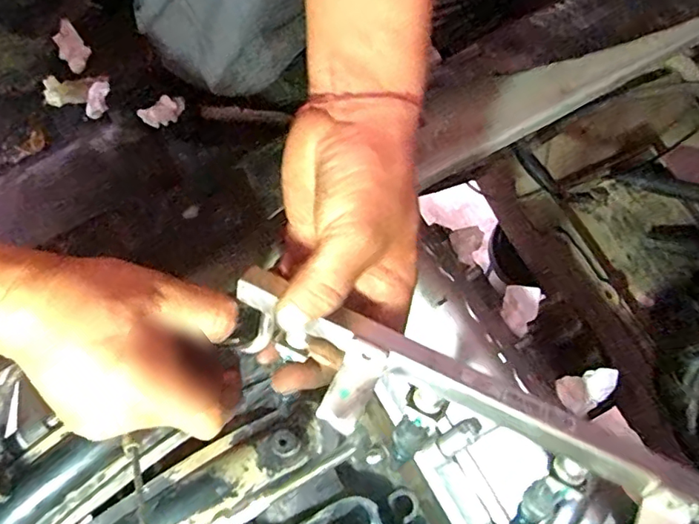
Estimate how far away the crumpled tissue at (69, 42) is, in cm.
54.8
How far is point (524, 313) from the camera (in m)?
0.46
